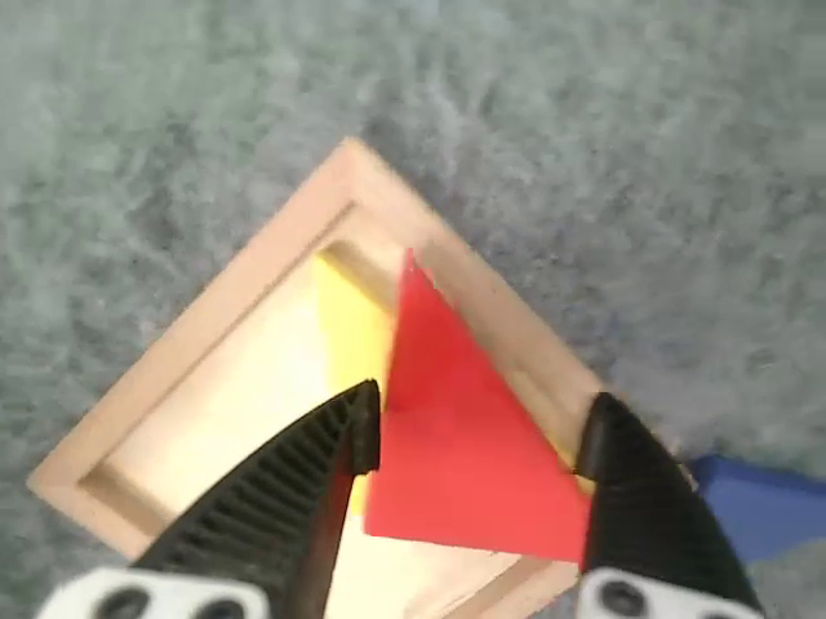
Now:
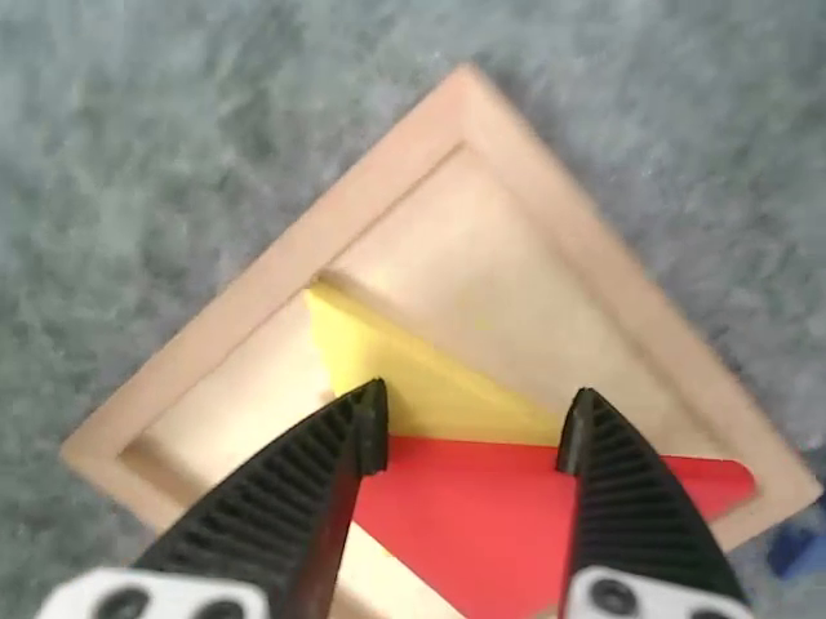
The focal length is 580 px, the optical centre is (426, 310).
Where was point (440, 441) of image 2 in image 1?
hidden
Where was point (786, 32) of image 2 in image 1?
[587, 137]
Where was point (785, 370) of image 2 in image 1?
hidden
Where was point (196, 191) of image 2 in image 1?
[112, 268]
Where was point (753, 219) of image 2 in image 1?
[578, 286]
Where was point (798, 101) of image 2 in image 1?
[603, 191]
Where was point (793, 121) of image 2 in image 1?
[601, 207]
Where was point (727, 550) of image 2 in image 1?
hidden
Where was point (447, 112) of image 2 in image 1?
[307, 208]
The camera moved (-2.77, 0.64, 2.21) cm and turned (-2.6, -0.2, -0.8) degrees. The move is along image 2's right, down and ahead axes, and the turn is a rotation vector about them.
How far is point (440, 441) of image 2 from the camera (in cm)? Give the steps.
In image 1: hidden, so can't triangulate
Estimated depth ≈ 12.7 cm
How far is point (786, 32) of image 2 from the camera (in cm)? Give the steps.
In image 1: (587, 137)
Lens distortion: small
Without the rotation = (587, 137) rotated by (2.6, 0.2, 0.8) degrees = (594, 110)
Shift in x = 594 - 786 = -192 px
Pixels from centre = 594 - 426 = 168 px
Depth = (focal length × move right - pixels from centre × move ahead) / shift = (580 × (-2.77) - 168 × 2.21) / (-192) = (-1606.6 - 371.28) / (-192) = -1977.88 / (-192) = 10.3 cm
